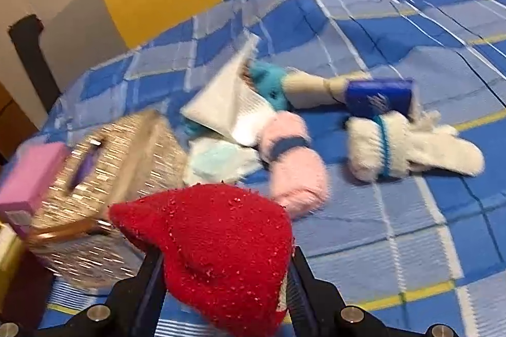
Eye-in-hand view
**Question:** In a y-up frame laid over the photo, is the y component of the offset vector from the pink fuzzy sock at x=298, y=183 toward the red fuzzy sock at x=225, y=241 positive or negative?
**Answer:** Negative

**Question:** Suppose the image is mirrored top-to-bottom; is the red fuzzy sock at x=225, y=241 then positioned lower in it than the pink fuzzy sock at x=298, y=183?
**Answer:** No

